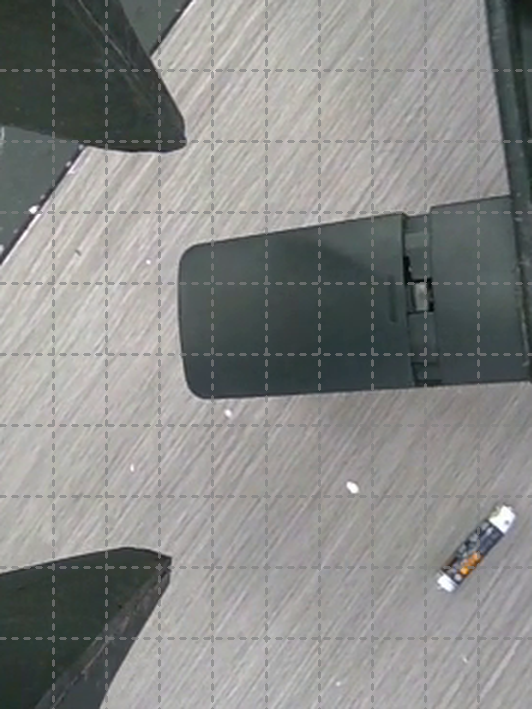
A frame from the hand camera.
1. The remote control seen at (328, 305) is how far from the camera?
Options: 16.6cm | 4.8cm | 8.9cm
16.6cm
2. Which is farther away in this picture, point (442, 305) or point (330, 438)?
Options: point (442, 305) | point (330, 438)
point (330, 438)
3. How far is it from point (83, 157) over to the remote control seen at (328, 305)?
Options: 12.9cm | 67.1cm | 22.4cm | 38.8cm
22.4cm
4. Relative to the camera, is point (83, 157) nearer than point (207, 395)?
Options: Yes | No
No
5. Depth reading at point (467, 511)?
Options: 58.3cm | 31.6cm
31.6cm
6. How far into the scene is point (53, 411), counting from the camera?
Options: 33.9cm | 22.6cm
33.9cm
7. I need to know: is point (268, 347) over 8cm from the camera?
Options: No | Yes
Yes
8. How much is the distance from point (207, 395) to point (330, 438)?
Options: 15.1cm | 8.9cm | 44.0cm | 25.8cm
15.1cm
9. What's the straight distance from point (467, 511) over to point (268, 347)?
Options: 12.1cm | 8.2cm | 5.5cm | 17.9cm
17.9cm
